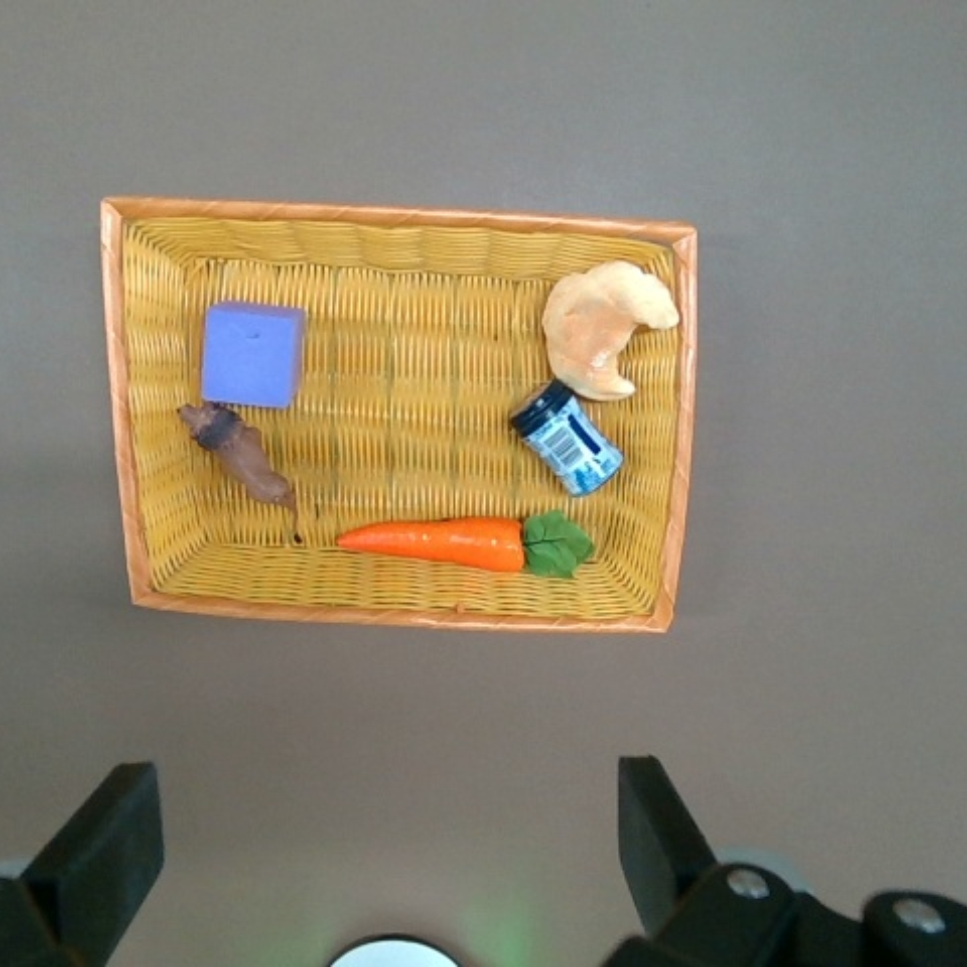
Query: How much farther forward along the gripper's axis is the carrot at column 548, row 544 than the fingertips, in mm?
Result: 415
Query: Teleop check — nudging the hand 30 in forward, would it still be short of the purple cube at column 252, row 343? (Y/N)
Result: N
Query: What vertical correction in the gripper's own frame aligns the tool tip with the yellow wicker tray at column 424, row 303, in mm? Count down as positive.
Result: -146
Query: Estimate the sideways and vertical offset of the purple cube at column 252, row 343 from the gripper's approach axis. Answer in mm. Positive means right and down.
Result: (-114, -113)
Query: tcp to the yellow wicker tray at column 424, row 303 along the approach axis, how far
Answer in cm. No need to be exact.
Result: 43
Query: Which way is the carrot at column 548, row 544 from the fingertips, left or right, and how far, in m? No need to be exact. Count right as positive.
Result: 0.09
